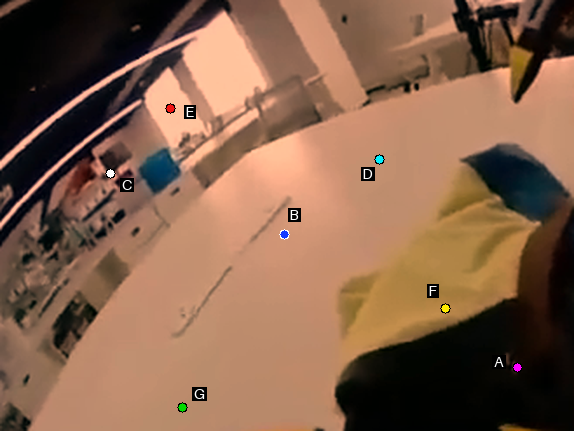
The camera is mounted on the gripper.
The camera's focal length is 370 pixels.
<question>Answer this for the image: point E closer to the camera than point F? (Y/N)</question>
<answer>N</answer>
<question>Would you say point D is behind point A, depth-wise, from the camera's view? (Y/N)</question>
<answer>Y</answer>
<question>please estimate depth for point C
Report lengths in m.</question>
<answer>roughly 5.067 meters</answer>
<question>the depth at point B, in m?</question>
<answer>roughly 0.525 meters</answer>
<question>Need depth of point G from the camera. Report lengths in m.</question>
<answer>roughly 0.342 meters</answer>
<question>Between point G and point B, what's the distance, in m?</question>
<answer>roughly 0.273 meters</answer>
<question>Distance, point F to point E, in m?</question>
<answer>roughly 7.168 meters</answer>
